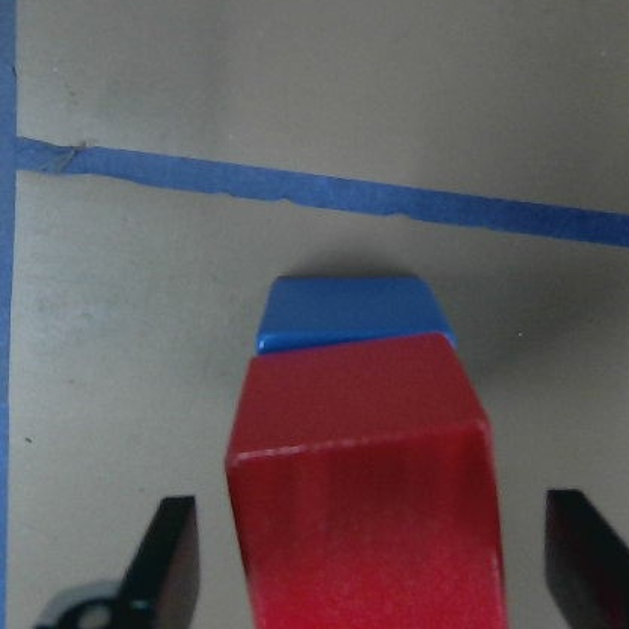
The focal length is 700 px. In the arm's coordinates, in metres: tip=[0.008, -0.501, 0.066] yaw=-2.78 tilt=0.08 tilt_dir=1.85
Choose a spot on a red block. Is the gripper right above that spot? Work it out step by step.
Red block: at (359, 484)
Going straight down, the gripper lands at: (368, 519)
Gap right in the image: about -0.003 m
Gap up in the image: about 0.023 m
Image right, in the arm's axes = (cos(yaw), sin(yaw)) = (cos(-2.78), sin(-2.78)) = (-0.935, -0.354)
Image up, in the arm's axes = (-sin(yaw), cos(yaw)) = (0.354, -0.935)
Move = gap right * image right + gap up * image up = -0.003 * (-0.935, -0.354) + 0.023 * (0.354, -0.935) = (0.011, -0.020) m
Target = tip + move = (0.008, -0.501) + (0.011, -0.020) = (0.019, -0.521) m
Distance to move = sqrt(0.011^2 + (-0.020)^2) = 0.023 m
Lined up (within 0.02 m)? 0.023 >= 0.02, so no
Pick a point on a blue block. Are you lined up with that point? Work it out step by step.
Blue block: at (353, 312)
Going straight down, the gripper lands at: (368, 519)
Gap right in the image: about -0.001 m
Gap up in the image: about 0.039 m
Image right, in the arm's axes = (cos(yaw), sin(yaw)) = (cos(-2.78), sin(-2.78)) = (-0.935, -0.354)
Image up, in the arm's axes = (-sin(yaw), cos(yaw)) = (0.354, -0.935)
Move = gap right * image right + gap up * image up = -0.001 * (-0.935, -0.354) + 0.039 * (0.354, -0.935) = (0.015, -0.036) m
Target = tip + move = (0.008, -0.501) + (0.015, -0.036) = (0.023, -0.537) m
Distance to move = sqrt(0.015^2 + (-0.036)^2) = 0.039 m
Lined up (within 0.02 m)? 0.039 >= 0.02, so no
